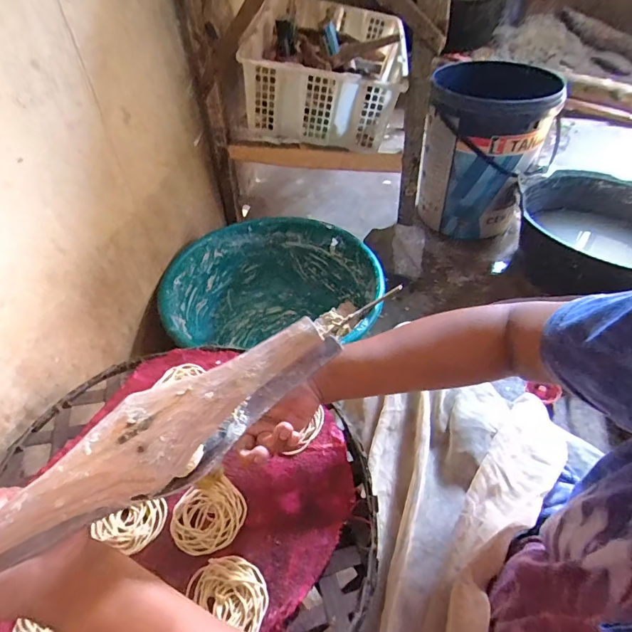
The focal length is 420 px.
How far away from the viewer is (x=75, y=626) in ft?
0.982

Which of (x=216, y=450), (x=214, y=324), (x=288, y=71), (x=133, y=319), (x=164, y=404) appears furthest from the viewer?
(x=214, y=324)

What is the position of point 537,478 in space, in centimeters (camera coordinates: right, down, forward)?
(26.4, 19.4, 50.5)

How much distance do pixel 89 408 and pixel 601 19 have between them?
99.36 inches

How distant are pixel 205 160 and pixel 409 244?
1.801 feet

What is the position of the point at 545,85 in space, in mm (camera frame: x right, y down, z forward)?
(620, -624, 1145)

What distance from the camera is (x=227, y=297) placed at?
41.54 inches

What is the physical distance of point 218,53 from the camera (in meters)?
0.921

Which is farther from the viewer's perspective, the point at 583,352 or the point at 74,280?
the point at 74,280

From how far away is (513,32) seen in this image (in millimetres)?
2071

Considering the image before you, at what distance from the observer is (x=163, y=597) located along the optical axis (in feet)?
1.047

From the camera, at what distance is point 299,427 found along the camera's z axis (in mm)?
451

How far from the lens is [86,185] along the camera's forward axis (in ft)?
2.113

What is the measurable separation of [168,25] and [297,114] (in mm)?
311

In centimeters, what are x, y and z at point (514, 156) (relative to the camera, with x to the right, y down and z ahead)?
(47.6, -38.4, 101.8)

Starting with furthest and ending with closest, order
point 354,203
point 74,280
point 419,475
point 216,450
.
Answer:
point 354,203
point 74,280
point 419,475
point 216,450

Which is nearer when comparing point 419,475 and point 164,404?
point 164,404

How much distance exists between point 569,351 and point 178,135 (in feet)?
2.872

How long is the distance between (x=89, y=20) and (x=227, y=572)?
2.509 feet

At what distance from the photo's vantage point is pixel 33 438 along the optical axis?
0.507m

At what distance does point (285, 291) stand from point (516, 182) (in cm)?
63.5

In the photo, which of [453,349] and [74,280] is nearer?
[453,349]

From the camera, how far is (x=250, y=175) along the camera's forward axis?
4.948ft
